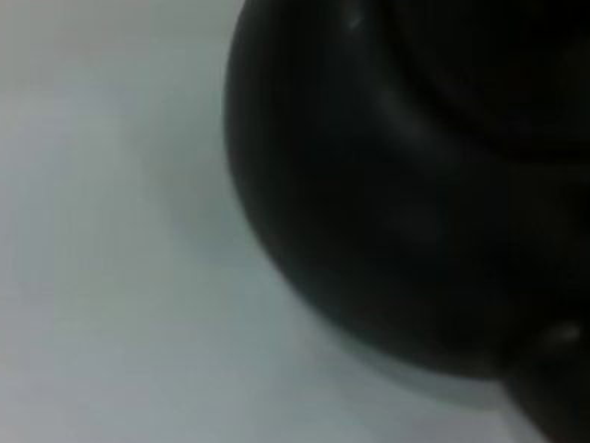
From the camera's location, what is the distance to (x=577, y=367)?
186 millimetres

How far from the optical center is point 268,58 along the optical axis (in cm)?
20.6

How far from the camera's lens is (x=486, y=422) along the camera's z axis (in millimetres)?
253

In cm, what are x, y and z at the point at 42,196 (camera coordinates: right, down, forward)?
(-7.5, -0.8, 26.5)

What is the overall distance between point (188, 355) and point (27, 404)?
45 millimetres

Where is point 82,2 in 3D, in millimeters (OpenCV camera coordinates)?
(-69, -71, 293)

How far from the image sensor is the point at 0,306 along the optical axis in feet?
0.821

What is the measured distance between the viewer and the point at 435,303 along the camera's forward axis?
19.7 cm

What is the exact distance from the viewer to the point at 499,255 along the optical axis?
0.189 m

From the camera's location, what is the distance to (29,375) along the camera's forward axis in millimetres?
244

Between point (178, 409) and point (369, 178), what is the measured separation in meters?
0.093

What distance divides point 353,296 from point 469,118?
4.8cm

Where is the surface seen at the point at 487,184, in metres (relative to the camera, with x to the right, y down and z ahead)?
(0.039, -0.008, 0.187)

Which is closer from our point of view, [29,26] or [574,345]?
[574,345]

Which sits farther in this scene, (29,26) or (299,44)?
(29,26)

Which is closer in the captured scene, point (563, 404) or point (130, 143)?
point (563, 404)

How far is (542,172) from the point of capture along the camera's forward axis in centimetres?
18.6

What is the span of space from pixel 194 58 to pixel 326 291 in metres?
0.111

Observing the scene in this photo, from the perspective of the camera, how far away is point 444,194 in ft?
0.617

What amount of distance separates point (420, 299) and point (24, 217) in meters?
0.125

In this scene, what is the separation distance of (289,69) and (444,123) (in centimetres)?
3.7
